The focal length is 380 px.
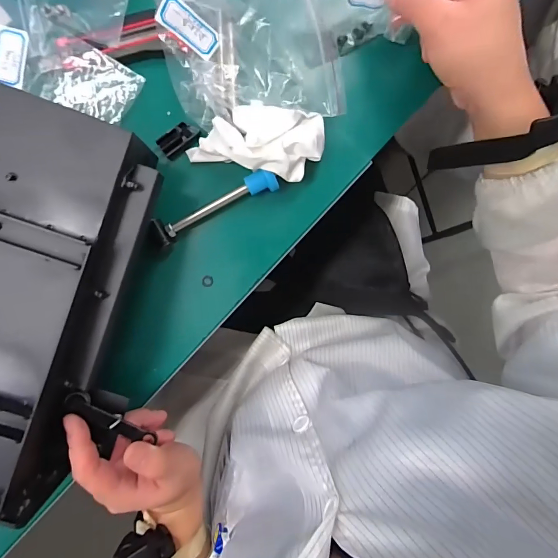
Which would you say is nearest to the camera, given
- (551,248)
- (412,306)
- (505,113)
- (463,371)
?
(505,113)

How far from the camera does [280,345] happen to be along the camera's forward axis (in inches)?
20.13

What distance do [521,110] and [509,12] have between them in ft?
0.237

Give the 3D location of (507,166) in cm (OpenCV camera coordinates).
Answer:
(20.6, -10.2, 33.8)

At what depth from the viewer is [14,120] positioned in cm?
27.0

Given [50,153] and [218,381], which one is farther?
[218,381]

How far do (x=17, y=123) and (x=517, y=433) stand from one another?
0.409 meters

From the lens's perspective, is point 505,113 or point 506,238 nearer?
point 505,113

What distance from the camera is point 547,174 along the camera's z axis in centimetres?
32.3

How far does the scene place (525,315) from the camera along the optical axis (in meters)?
0.366

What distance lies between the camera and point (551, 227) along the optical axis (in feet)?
1.098

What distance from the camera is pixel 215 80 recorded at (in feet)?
1.157

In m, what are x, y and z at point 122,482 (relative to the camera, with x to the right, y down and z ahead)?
(-0.137, 0.178, 0.328)

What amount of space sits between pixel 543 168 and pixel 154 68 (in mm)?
363

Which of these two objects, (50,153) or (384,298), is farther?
(384,298)

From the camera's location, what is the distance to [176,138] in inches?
14.14

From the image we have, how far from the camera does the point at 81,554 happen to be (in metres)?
0.610

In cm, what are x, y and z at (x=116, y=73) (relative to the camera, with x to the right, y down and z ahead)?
(-15.2, -19.2, 35.1)

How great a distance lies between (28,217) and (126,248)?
7.0 centimetres

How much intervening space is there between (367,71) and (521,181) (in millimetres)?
194

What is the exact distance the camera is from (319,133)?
0.354 metres

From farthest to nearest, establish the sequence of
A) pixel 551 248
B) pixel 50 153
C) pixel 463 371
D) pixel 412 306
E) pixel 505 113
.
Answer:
pixel 412 306 > pixel 463 371 > pixel 551 248 > pixel 505 113 > pixel 50 153

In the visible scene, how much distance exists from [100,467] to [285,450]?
15.9 centimetres
